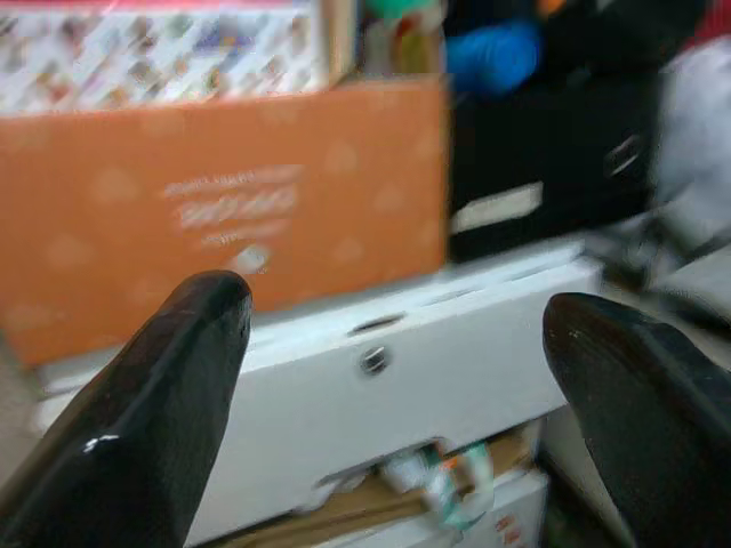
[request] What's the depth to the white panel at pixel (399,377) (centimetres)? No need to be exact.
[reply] 36
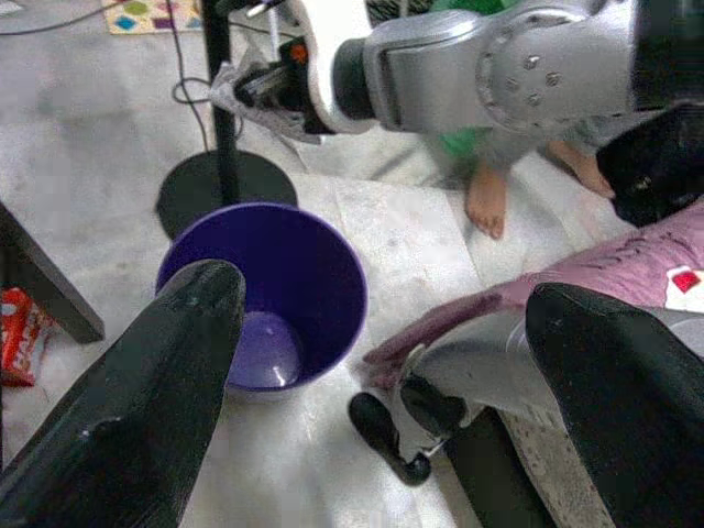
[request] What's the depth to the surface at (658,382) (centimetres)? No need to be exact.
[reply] 6
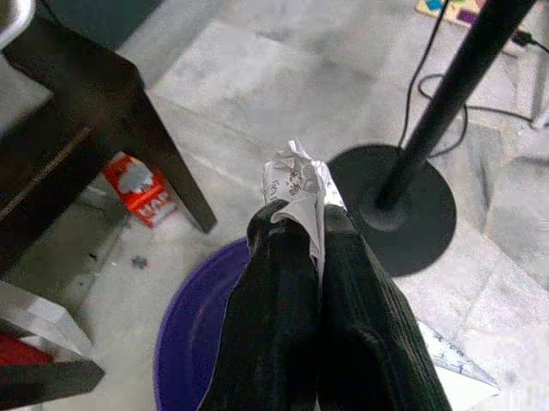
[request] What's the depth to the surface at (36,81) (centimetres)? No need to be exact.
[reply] 33
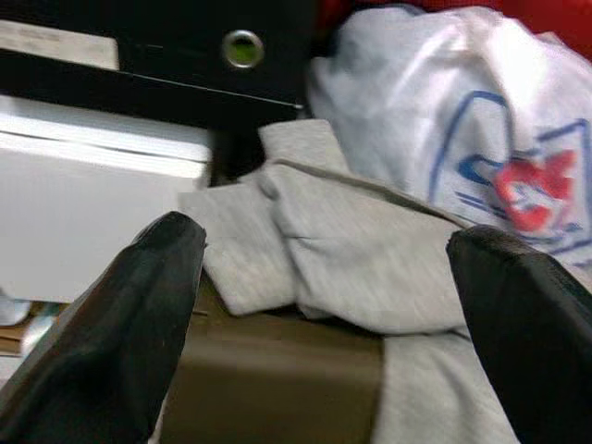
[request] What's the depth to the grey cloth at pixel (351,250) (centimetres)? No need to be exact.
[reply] 20
